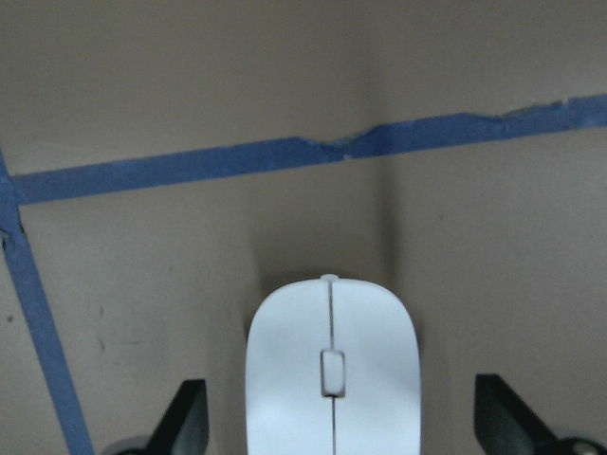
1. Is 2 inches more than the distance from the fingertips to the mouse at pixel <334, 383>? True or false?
true
